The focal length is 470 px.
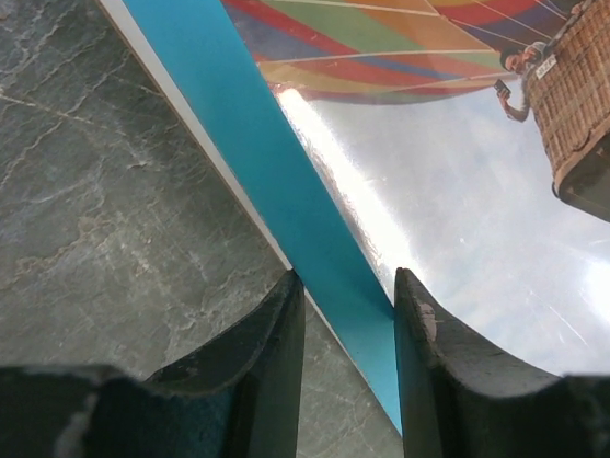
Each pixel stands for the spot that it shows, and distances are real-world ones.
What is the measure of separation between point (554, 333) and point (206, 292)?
14.9 cm

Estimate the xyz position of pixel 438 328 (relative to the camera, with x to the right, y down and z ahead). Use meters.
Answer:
(0.027, 0.020, 0.093)

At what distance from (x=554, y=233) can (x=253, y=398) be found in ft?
0.540

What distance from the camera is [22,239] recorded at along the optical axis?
0.532ft

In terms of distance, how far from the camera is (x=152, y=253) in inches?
6.65

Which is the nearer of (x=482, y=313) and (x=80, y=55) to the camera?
(x=80, y=55)

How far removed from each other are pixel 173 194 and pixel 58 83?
1.83 inches

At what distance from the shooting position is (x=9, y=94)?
0.491ft

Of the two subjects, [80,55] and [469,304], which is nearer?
[80,55]

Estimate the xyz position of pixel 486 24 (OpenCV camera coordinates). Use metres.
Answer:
(0.063, -0.071, 0.158)

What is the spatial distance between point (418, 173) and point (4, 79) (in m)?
0.134

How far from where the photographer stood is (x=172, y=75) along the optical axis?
0.363 ft

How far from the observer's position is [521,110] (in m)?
0.168

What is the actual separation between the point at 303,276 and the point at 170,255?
0.057 meters

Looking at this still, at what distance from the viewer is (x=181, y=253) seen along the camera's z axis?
0.170 m

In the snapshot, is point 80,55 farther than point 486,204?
No

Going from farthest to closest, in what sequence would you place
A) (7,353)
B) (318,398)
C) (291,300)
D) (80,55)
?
(318,398), (7,353), (80,55), (291,300)

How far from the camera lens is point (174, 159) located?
161 millimetres

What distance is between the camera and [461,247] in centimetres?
18.0

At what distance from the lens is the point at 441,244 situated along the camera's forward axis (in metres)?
0.178

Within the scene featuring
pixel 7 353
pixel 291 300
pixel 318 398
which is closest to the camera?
pixel 291 300

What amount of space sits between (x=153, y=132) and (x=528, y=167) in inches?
5.35

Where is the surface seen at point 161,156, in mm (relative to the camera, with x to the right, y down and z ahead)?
(-46, -24, 160)
